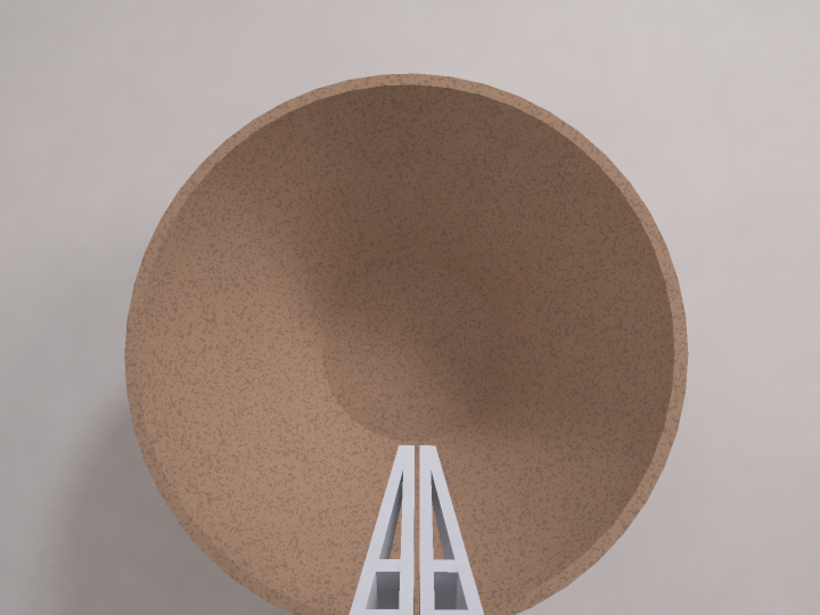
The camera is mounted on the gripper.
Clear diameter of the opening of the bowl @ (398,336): 141 mm
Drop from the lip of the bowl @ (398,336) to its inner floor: 51 mm
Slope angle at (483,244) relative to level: 45 deg
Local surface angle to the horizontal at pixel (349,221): 46 deg
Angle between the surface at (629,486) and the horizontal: 72 deg
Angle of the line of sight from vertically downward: 9 deg
